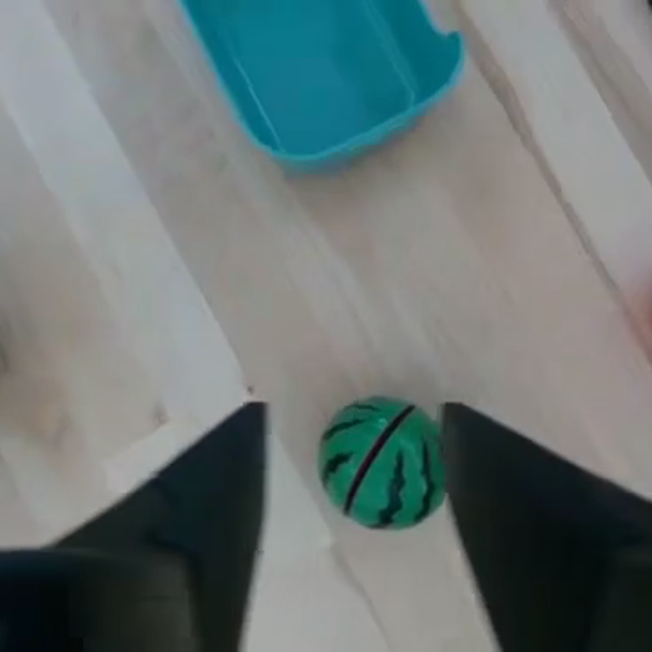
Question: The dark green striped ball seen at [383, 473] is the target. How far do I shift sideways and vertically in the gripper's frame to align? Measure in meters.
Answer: right 0.022 m, then down 0.084 m

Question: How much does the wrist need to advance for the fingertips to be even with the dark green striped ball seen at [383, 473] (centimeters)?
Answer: 11.3 cm

